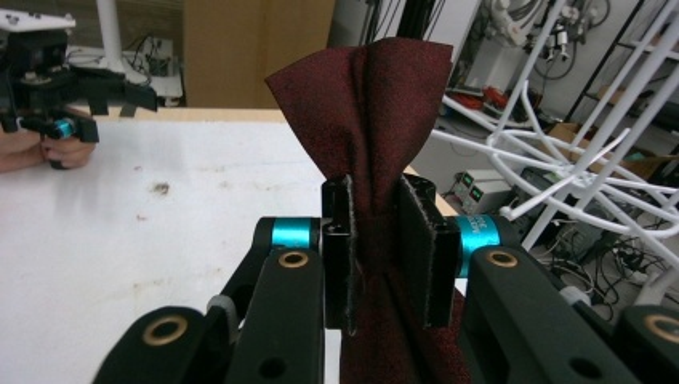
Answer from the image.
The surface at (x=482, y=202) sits 65 in from the camera.
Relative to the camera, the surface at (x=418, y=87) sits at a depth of 4 in.
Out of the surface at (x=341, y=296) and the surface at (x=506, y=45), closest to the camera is the surface at (x=341, y=296).
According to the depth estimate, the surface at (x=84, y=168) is 16 in from the camera.
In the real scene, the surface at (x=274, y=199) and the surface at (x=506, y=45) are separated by 110 in, point to point.
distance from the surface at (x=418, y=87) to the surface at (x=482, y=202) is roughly 66 in
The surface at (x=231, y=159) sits 20 in from the camera.
